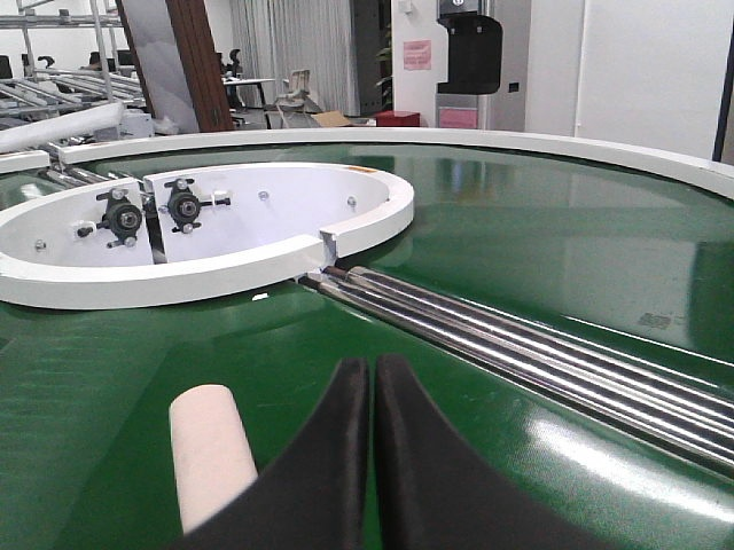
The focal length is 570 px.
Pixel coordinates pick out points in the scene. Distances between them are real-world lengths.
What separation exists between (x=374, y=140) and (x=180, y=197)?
0.701m

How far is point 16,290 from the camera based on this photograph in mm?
608

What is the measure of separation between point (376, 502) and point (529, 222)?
0.593 metres

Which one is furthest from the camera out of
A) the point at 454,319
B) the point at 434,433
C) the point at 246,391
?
the point at 454,319

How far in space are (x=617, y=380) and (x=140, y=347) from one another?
1.349 ft

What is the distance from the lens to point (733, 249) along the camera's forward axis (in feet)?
2.289

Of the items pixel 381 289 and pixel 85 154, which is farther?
pixel 85 154

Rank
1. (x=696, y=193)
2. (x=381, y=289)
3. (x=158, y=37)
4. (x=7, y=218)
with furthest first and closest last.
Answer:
(x=158, y=37)
(x=696, y=193)
(x=7, y=218)
(x=381, y=289)

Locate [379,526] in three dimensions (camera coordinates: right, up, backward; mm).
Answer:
(7, -153, -320)

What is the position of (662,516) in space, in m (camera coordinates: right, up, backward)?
(0.164, -0.145, -0.316)

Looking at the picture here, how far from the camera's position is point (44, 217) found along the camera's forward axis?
0.892 meters

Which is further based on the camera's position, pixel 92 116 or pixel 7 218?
pixel 92 116

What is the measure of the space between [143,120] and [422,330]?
1735 mm

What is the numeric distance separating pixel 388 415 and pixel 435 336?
44.0 cm

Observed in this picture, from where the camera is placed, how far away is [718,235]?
2.441 feet

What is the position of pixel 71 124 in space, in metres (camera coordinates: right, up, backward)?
(-0.935, 0.416, -1.813)

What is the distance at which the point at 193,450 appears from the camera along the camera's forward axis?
0.302 meters

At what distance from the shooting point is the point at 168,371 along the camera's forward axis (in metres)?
0.485

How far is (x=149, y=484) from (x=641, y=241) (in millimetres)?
646

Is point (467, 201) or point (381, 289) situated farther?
point (467, 201)

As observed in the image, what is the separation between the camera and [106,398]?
1.484ft

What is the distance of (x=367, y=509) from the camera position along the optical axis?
33.0 centimetres

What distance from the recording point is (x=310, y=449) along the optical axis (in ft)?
0.267
